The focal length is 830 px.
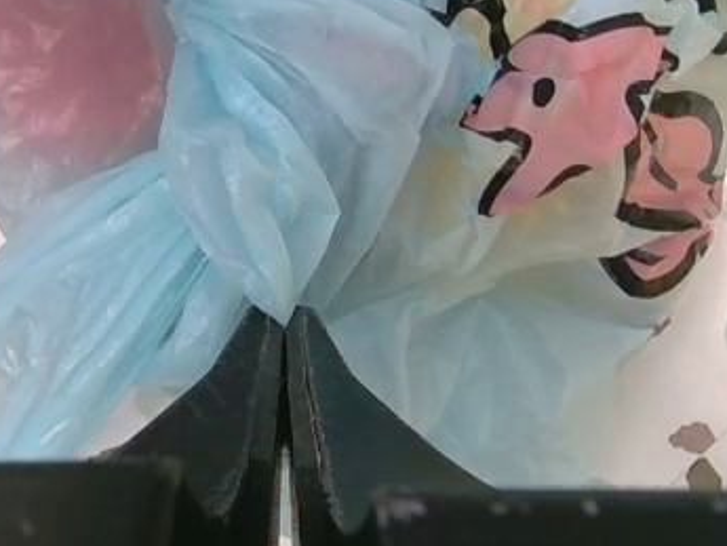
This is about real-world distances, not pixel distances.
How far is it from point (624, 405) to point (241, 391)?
153 millimetres

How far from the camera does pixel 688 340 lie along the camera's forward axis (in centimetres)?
22.2

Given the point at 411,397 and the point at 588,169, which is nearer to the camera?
the point at 588,169

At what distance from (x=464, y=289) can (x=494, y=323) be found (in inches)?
1.23

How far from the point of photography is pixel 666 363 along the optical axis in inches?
8.82

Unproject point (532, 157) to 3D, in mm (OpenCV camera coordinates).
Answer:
(29, -20, 146)

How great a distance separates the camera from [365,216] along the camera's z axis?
14.2 cm

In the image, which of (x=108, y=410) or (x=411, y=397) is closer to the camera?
(x=108, y=410)

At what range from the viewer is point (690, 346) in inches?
8.76

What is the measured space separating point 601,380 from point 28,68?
157mm

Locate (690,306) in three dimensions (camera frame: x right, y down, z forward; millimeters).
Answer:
(84, 8, 221)

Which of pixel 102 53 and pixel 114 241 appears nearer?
pixel 114 241

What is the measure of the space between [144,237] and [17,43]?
6.4 centimetres

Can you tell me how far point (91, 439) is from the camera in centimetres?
15.3

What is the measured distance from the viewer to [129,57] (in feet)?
0.584

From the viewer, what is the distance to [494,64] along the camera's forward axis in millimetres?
150

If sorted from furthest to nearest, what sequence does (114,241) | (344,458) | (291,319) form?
(114,241), (291,319), (344,458)

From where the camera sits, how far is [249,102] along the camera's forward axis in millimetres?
138

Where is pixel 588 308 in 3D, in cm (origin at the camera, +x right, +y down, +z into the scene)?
(5.1, 0.8, 19.4)

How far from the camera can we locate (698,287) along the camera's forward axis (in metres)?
0.221

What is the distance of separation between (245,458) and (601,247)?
0.101 metres

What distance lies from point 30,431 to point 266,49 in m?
0.084

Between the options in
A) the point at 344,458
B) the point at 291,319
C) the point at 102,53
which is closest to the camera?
the point at 344,458
